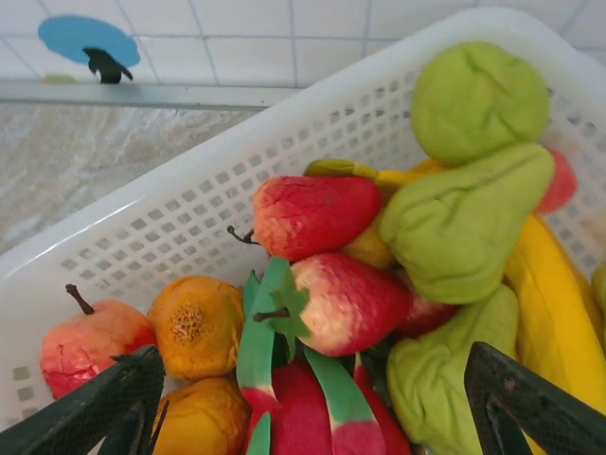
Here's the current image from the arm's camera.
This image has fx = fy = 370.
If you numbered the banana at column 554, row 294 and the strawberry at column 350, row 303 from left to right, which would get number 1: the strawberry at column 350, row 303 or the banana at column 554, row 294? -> The strawberry
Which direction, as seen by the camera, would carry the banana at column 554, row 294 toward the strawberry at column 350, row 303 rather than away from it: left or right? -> Left
